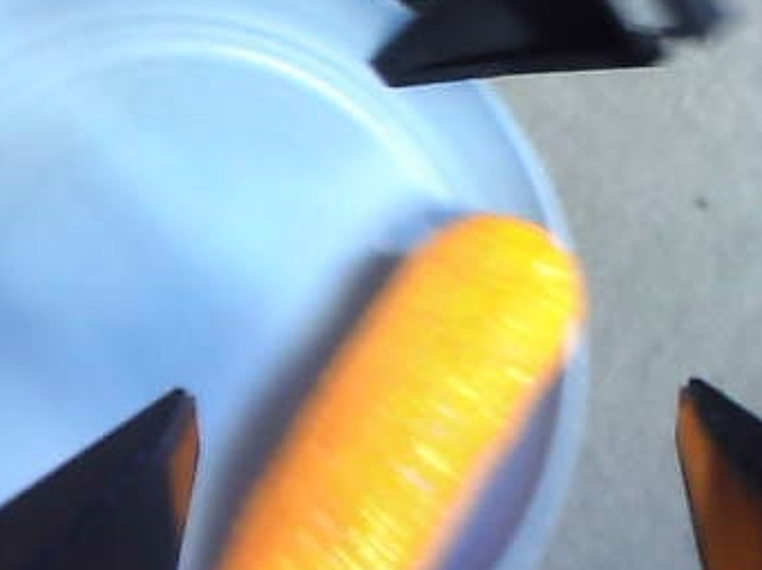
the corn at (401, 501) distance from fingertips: 149 mm
